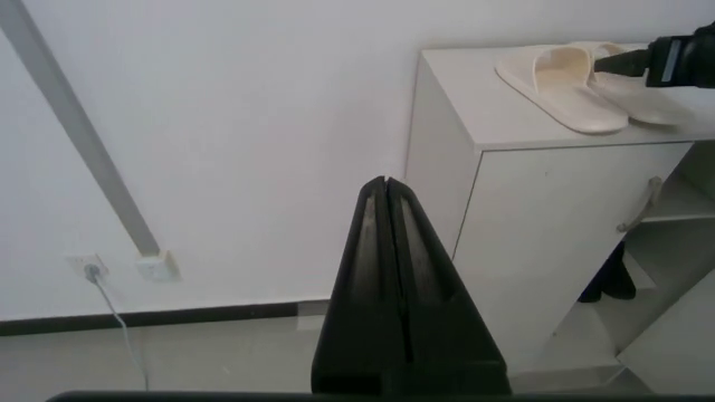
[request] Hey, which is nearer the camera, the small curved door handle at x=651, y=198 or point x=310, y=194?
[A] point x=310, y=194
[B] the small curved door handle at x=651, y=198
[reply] B
